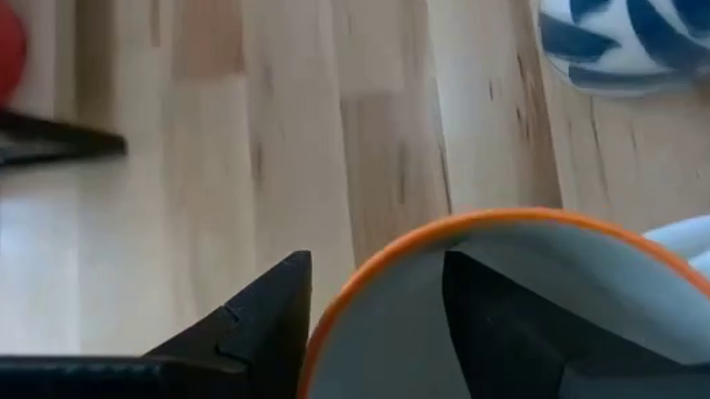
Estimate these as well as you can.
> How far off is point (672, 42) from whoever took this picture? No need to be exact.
12 centimetres.
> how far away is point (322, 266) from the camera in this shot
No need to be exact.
19 centimetres.
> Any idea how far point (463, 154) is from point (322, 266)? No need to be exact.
8 centimetres.
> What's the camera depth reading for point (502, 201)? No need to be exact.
19 centimetres.
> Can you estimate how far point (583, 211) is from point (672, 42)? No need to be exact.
8 centimetres.
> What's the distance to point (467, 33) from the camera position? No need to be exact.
20 centimetres.
